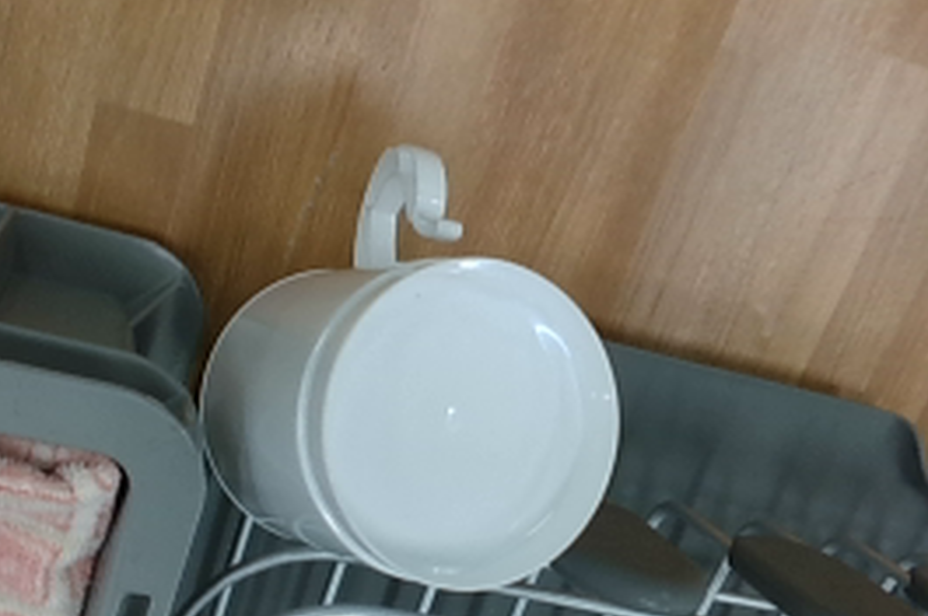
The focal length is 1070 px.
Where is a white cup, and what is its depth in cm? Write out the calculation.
Position in the image: (411, 418)
Endpoints: (302, 539), (541, 278)
Size in pixels = sqrt((541 - 302)^2 + (539 - 278)^2) = 354 px
Real size: about 7.6 cm
Depth = focal length * real size / size in pixels = 1070 * 7.6 / 354 = 23.0 cm
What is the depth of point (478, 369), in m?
0.215
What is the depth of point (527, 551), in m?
0.217
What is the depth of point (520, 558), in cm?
21.7
